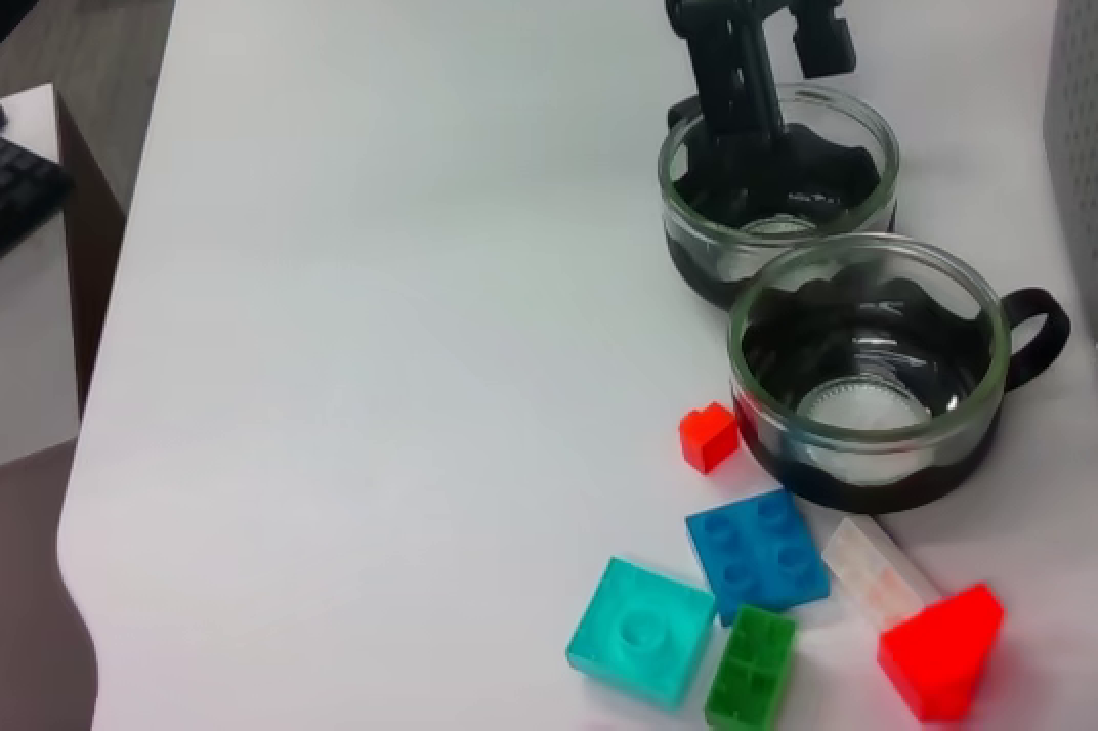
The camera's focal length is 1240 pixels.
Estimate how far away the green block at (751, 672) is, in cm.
30.5
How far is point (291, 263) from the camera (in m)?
0.479
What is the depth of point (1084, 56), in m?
0.357
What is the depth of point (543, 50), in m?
0.541
